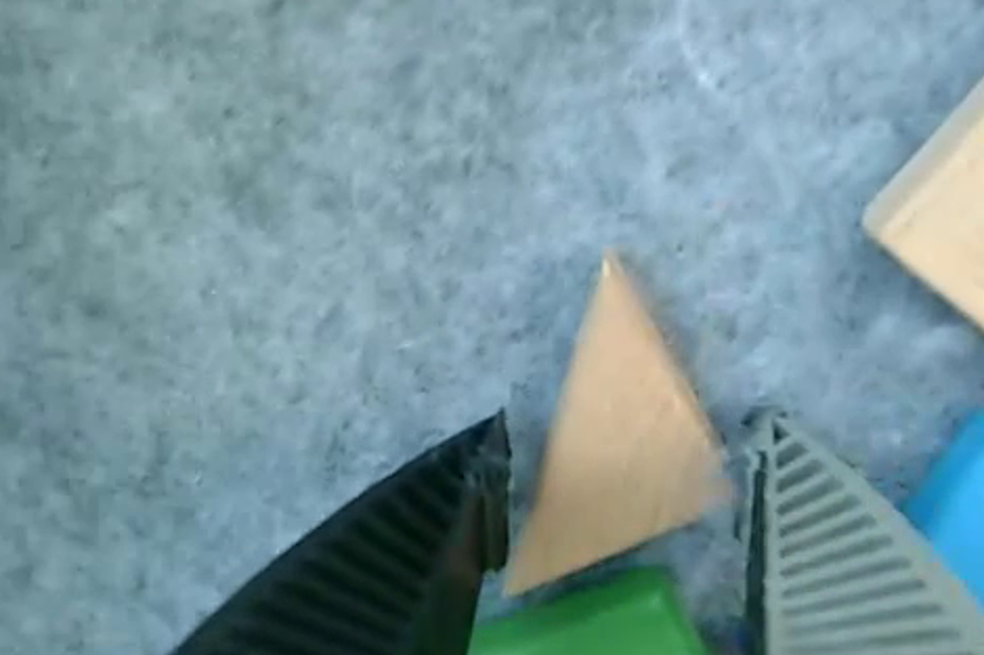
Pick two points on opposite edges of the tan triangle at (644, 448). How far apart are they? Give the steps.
True size ≈ 2.2 cm
Opposite edges: (553, 421), (724, 472)
Apparent size = √((724 − 553)² + (472 − 421)²) = 178 px
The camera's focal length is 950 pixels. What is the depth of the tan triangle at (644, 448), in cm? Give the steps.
Distance from the camera = focal length × true size / apparent size = 950 × 2.2 / 178 = 11.7 cm
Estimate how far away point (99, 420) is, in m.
0.128
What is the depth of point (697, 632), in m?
0.132
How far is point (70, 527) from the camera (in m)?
0.135
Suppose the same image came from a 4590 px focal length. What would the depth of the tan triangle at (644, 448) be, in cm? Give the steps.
Distance from the camera = focal length × true size / apparent size = 4590 × 2.2 / 178 = 56.7 cm
